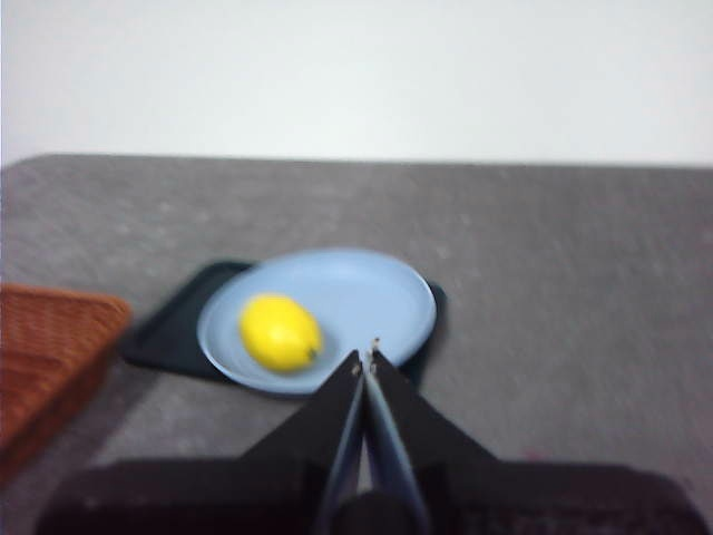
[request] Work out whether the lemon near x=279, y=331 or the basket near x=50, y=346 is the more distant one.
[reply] basket
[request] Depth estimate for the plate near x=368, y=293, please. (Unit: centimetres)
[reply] 47.9
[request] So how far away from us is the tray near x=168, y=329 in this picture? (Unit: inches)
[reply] 18.6
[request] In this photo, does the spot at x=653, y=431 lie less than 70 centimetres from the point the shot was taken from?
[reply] Yep
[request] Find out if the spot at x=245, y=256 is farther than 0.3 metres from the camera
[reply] Yep
